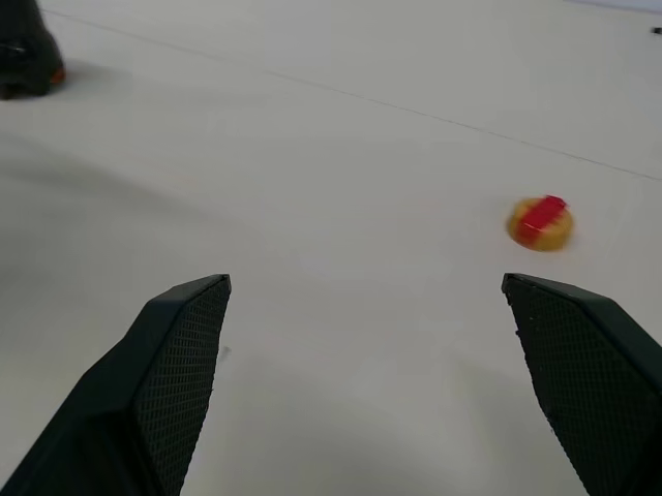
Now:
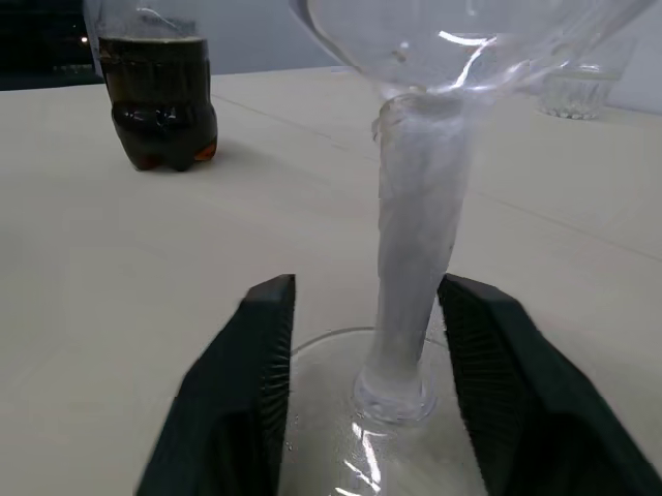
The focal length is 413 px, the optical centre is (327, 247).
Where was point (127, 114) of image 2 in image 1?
out of view
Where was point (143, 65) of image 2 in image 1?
out of view
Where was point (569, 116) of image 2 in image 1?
out of view
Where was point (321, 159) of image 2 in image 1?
[160, 67]
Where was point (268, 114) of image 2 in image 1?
[101, 24]
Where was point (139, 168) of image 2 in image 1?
[0, 98]
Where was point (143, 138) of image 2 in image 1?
out of view
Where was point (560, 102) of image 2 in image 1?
out of view
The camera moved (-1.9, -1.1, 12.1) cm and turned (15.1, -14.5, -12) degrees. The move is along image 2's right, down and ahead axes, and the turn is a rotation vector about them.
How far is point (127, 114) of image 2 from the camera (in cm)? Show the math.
In image 1: out of view, so can't triangulate
Depth ≈ 24.8 cm
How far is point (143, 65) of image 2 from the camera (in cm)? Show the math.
In image 1: out of view, so can't triangulate
Depth ≈ 23.7 cm
